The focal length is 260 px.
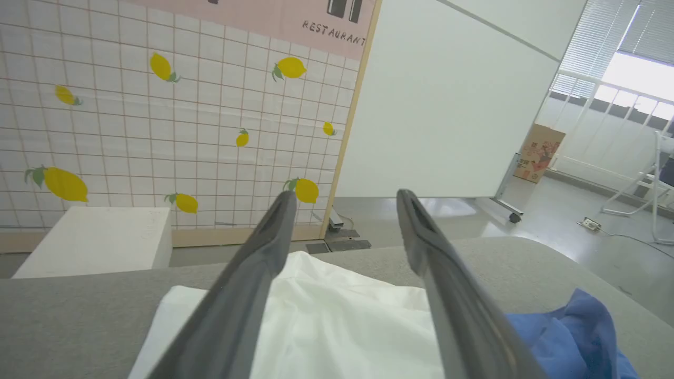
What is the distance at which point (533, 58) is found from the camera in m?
1.169

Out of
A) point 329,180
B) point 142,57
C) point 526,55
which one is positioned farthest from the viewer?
point 526,55

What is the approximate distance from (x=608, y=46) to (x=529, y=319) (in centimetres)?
346.9

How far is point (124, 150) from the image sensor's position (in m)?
0.598

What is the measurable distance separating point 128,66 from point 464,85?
1.146m

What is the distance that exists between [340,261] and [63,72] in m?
0.665

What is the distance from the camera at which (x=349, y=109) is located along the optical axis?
757 millimetres

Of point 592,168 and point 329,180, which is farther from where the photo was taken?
point 592,168

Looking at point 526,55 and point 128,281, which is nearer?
point 128,281

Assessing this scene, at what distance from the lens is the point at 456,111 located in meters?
1.138

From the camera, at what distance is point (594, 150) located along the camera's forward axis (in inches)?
102.52

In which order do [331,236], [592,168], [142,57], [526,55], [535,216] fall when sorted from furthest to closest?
1. [592,168]
2. [535,216]
3. [526,55]
4. [331,236]
5. [142,57]

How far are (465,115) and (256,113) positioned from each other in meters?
0.949

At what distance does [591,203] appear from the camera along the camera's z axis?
221.5 centimetres

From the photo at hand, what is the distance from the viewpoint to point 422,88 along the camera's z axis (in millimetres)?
1020

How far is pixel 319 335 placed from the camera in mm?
225

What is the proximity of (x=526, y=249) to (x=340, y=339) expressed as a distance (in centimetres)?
45.0

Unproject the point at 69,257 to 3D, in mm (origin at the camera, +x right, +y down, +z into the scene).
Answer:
(-537, 154, 491)

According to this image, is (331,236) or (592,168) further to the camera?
(592,168)

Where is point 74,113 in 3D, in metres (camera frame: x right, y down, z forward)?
(-0.565, -0.146, 0.530)

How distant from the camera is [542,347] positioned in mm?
247

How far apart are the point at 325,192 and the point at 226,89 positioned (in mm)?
424

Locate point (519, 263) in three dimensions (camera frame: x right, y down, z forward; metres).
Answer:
(0.307, 0.140, 0.424)
